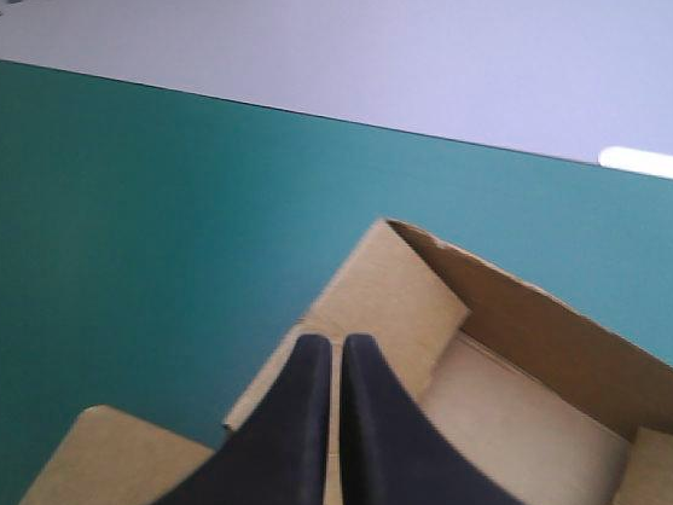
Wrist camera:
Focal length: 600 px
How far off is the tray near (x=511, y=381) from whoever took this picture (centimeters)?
48.9 centimeters
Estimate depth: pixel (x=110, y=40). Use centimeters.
68.7 centimeters
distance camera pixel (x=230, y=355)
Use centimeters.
50.5 centimeters
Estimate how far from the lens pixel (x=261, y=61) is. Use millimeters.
665 millimeters
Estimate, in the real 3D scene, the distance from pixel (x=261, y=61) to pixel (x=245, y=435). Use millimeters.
636 millimeters
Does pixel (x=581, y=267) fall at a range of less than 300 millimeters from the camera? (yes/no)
no
